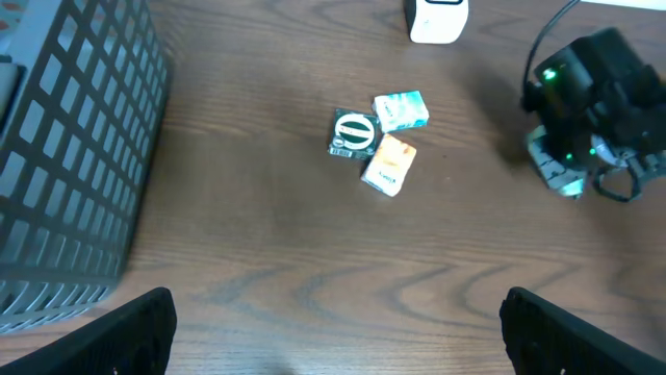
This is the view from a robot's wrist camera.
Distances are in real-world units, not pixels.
distance from point (58, 74) to point (86, 192) is roughly 10.3 centimeters
Point (230, 202) lies at roughly 44.6 centimeters from the camera.
Relative to point (58, 74), point (288, 75) is further back by 29.4 centimeters.
Point (50, 49) sits 21.9 centimeters from the camera.
The Euclidean distance from point (435, 277) to point (288, 75) measures 36.6 centimeters.
